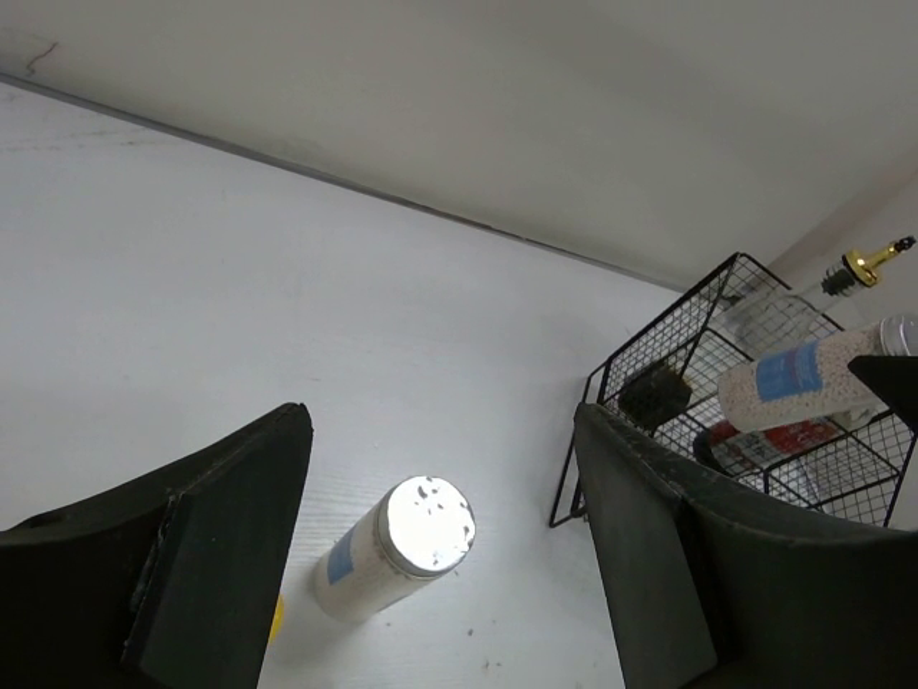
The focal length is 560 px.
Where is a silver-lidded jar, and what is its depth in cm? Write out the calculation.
Pixel: (416, 534)
Opposite edges: (362, 519), (424, 585)
Span in the image = √((424 − 362)² + (585 − 519)²) = 91 px
Actual span ≈ 5.3 cm
Distance from the camera = focal length × actual span ÷ span in the image = 560 × 5.3 ÷ 91 = 32.6 cm
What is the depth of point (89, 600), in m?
0.063
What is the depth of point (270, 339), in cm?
50.7
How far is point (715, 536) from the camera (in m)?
0.067
